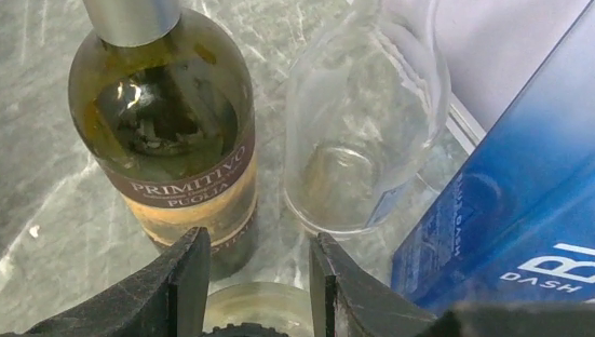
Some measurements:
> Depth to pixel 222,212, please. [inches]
~8.9 inches
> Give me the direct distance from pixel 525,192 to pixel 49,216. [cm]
~32.9 centimetres
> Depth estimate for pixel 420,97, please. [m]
~0.235 metres
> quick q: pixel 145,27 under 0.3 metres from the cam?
yep
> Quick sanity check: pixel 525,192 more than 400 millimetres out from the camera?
nope
